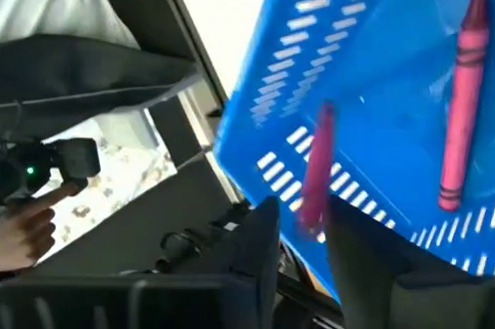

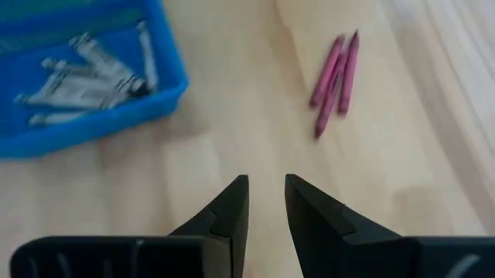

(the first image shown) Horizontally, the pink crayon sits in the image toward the right.
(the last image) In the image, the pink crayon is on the right.
